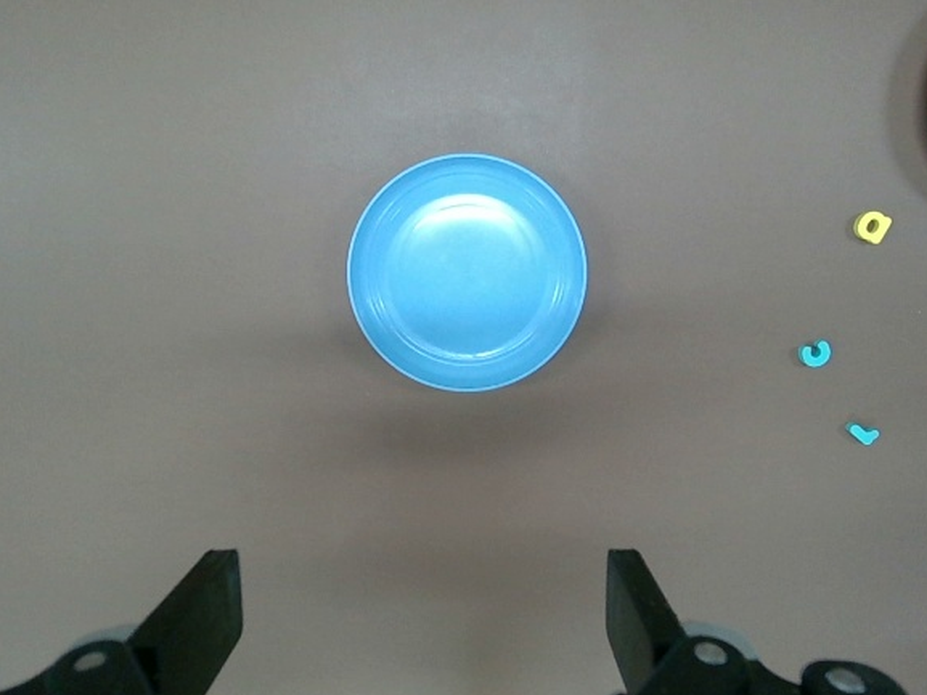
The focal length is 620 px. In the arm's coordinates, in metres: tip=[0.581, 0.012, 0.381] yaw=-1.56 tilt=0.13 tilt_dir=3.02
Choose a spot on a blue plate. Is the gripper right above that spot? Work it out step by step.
Blue plate: at (469, 273)
Going straight down, the gripper lands at: (460, 303)
Error right in the image ≈ 0.008 m
Error up in the image ≈ 0.025 m
Image right, in the arm's axes = (cos(yaw), sin(yaw)) = (cos(-1.56), sin(-1.56)) = (0.011, -1.000)
Image up, in the arm's axes = (-sin(yaw), cos(yaw)) = (1.000, 0.011)
Move = error right × image right + error up × image up = 0.008 × (0.011, -1.000) + 0.025 × (1.000, 0.011) = (0.025, -0.008) m
Target = tip + move = (0.581, 0.012) + (0.025, -0.008) = (0.606, 0.004) m
Length of the move = √(0.025² + (-0.008)²) = 0.026 m
Lined up (within 0.02 m)? 0.026 ≥ 0.02, so no
